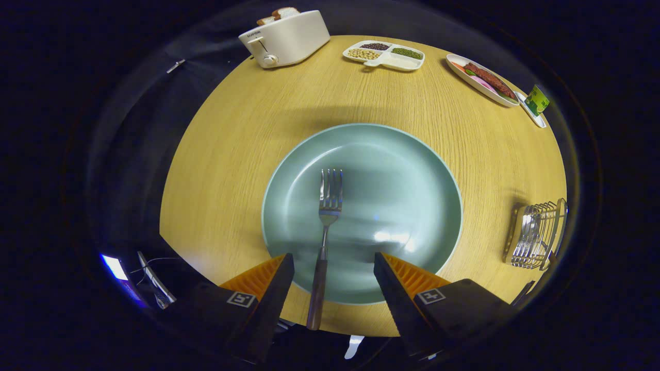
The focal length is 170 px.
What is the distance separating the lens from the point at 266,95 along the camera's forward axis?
0.800 feet

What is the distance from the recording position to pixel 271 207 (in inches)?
6.68

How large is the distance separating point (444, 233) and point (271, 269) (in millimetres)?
167

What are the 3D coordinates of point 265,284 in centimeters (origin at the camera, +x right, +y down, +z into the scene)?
(-4.5, 6.8, 8.7)

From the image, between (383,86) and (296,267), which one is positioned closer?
(296,267)

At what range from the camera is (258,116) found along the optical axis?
0.23m

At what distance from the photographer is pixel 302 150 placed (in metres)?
0.17

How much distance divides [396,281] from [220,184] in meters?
0.26

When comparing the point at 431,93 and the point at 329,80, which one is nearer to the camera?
the point at 431,93

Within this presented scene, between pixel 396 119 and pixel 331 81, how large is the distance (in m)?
0.14

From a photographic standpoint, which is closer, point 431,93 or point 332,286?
point 332,286

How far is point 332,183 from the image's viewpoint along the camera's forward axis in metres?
0.18

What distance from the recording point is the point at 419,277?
0.300ft

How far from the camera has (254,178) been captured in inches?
8.17

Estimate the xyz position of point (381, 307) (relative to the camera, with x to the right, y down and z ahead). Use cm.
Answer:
(5.6, 15.6, 14.9)

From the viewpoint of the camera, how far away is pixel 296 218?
178 millimetres

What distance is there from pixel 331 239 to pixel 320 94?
0.775 feet

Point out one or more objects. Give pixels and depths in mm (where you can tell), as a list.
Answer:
- round wooden table (232, 154): 225 mm
- pale green plate (412, 170): 167 mm
- wire cutlery holder (536, 234)
- white toaster (283, 38)
- metal fork (325, 232): 167 mm
